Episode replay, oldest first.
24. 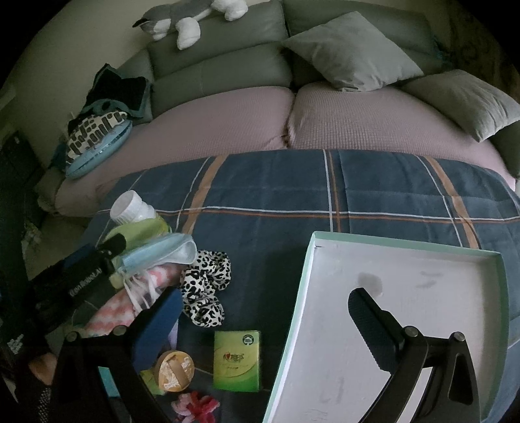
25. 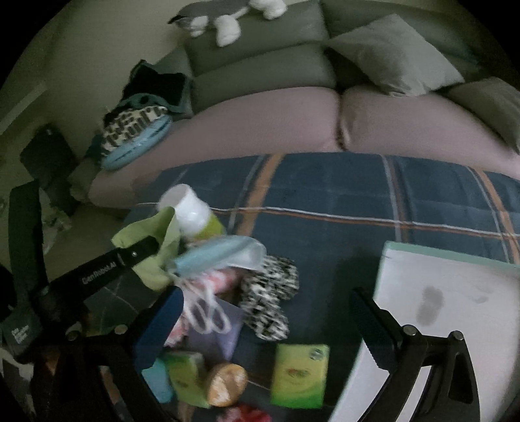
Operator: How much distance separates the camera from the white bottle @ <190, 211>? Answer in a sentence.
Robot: The camera's distance to the white bottle @ <190, 211> comes out to 22.5 centimetres.
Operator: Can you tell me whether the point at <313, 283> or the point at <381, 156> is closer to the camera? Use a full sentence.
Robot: In this photo, of the point at <313, 283> and the point at <381, 156>, the one closer to the camera is the point at <313, 283>.
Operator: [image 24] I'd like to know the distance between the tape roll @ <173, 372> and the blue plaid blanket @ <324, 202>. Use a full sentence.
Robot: The tape roll @ <173, 372> and the blue plaid blanket @ <324, 202> are 27.6 centimetres apart.
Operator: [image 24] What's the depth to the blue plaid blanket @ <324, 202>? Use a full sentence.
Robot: The camera is separated from the blue plaid blanket @ <324, 202> by 26.3 centimetres.
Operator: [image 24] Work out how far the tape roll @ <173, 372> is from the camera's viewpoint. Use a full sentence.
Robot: From the lens, the tape roll @ <173, 372> is about 14.8 centimetres away.
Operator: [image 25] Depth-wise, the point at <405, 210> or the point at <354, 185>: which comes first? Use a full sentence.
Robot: Of the two, the point at <405, 210> and the point at <354, 185>, the one nearest the camera is the point at <405, 210>.
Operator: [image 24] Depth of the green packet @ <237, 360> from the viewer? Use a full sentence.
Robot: The distance from the camera to the green packet @ <237, 360> is 15.7 centimetres.
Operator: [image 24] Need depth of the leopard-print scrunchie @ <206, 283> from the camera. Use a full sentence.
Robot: From where the picture was taken, the leopard-print scrunchie @ <206, 283> is about 20.5 centimetres away.
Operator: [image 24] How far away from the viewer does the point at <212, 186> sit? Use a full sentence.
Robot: Relative to the camera, the point at <212, 186> sits at a depth of 32.8 centimetres.
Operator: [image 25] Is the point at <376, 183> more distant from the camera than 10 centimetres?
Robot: Yep
